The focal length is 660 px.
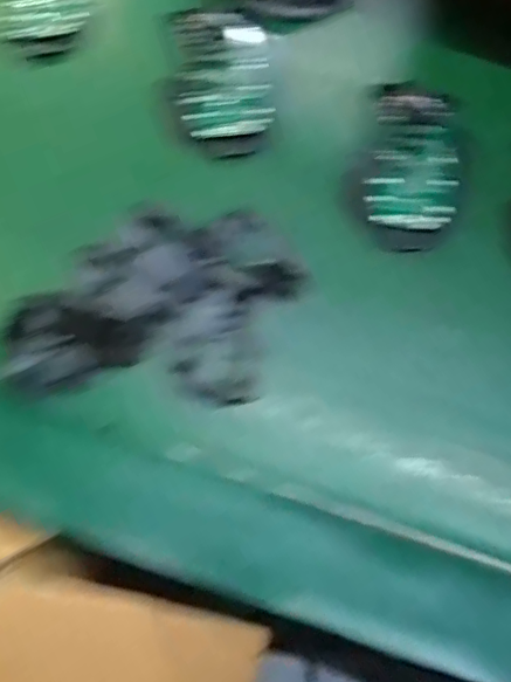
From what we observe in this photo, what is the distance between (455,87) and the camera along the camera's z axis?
0.410 metres

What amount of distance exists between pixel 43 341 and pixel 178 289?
0.077 meters

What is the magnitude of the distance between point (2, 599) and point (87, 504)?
5.8 cm

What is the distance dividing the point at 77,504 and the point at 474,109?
333 mm

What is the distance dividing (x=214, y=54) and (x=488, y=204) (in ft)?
0.668

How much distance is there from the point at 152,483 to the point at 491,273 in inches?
9.17

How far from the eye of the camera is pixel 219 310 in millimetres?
377

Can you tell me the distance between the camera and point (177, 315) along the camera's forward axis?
371mm

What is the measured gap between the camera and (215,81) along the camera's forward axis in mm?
414

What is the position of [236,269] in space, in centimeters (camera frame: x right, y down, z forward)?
(-1.0, -4.3, 37.5)

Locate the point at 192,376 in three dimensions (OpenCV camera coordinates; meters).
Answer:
(-0.034, 0.017, 0.373)

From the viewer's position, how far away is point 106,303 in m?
0.361

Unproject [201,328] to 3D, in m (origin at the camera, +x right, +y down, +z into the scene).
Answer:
(-0.030, -0.010, 0.374)

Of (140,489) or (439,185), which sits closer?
(140,489)

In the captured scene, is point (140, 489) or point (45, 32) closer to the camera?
point (140, 489)

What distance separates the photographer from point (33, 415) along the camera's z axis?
1.190 ft

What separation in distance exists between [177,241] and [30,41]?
0.188 meters

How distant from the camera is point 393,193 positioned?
15.63 inches

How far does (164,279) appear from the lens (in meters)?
0.368

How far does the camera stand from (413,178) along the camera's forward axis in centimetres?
39.8
